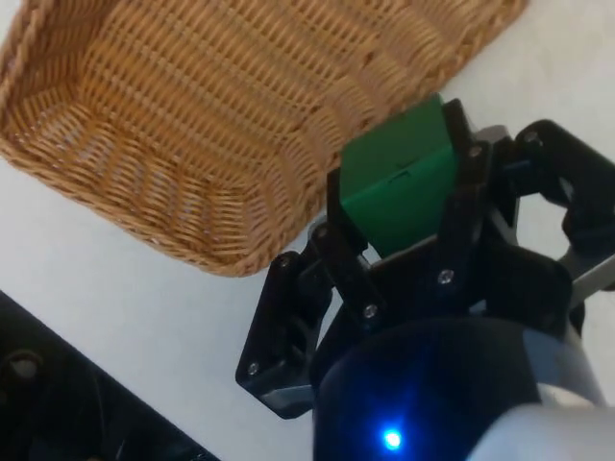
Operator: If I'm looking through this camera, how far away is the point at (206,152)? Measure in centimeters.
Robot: 39.1 centimeters
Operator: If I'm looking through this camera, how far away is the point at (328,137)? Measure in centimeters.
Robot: 34.3 centimeters
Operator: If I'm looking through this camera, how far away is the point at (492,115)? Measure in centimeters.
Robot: 36.5 centimeters
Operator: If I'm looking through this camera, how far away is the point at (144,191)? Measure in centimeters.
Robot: 38.8 centimeters
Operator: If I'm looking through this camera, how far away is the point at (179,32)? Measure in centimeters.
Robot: 34.4 centimeters
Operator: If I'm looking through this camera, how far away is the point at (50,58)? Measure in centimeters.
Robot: 33.5 centimeters
